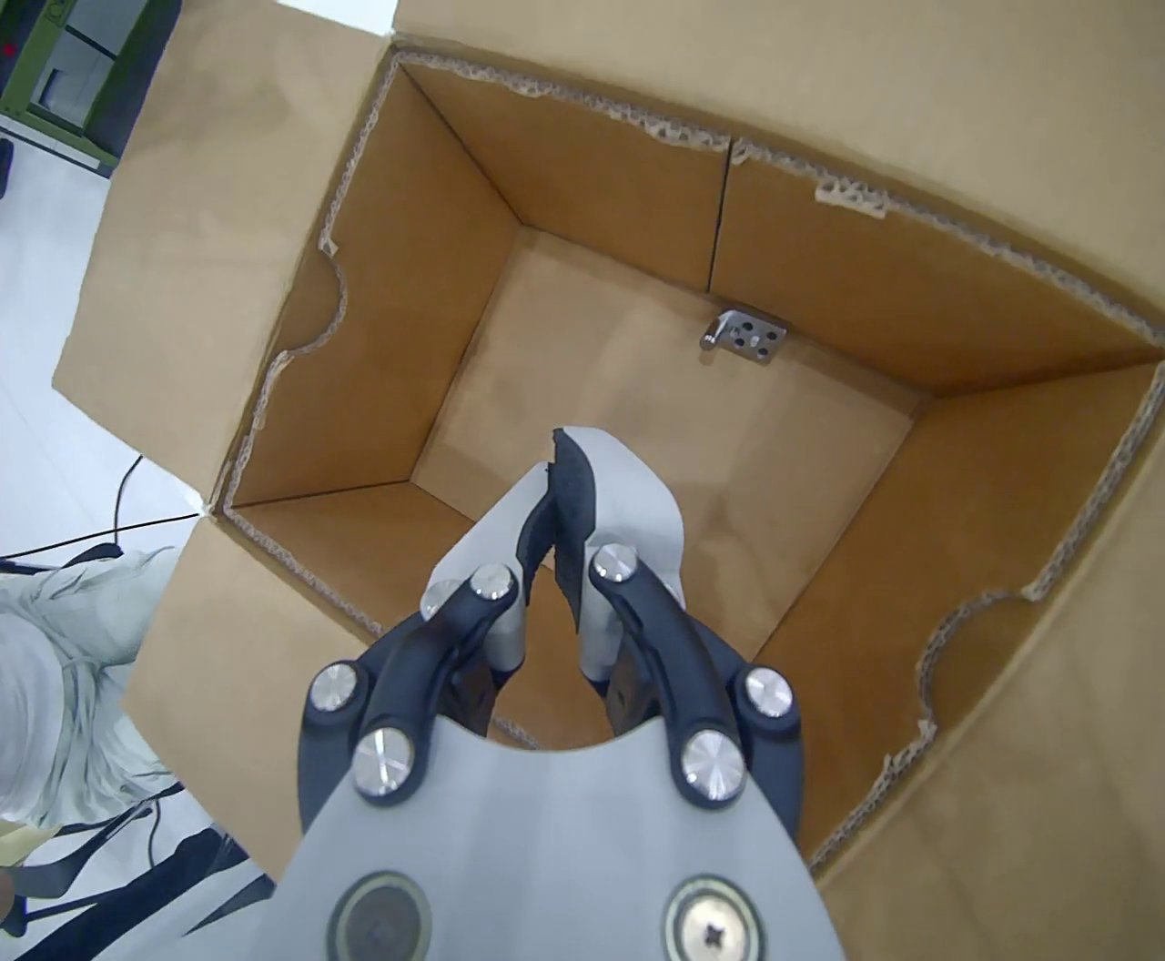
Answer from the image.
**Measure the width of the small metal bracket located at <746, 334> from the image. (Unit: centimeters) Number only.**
2.6

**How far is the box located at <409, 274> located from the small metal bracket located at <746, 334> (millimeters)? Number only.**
208

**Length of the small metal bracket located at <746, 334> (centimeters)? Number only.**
4.6

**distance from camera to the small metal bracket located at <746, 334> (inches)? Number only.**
10.6

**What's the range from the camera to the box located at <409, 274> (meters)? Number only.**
0.253

